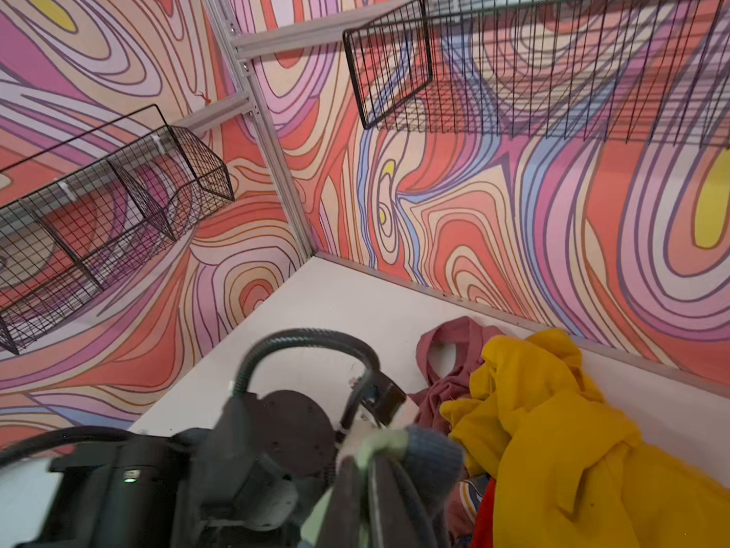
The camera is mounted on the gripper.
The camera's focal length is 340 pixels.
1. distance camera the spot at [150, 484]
21.6 cm
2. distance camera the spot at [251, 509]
20.6 cm
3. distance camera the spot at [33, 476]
19.7 cm
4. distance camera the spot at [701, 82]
34.0 cm
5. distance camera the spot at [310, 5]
54.9 cm
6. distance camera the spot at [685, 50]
33.4 cm
